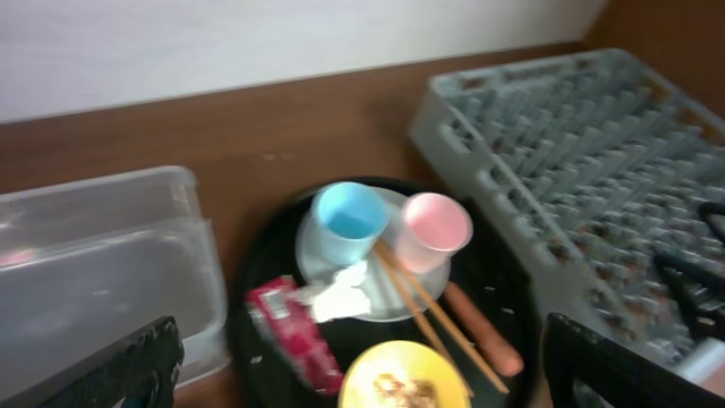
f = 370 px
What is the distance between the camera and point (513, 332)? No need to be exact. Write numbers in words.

Forty-five centimetres

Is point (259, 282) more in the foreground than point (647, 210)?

Yes

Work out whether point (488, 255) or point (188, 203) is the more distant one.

Point (488, 255)

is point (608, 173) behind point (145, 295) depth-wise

Yes

